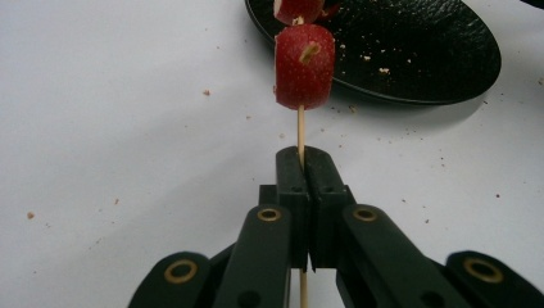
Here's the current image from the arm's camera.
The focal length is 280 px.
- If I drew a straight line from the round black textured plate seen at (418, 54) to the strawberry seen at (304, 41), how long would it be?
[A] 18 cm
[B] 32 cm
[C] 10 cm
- A
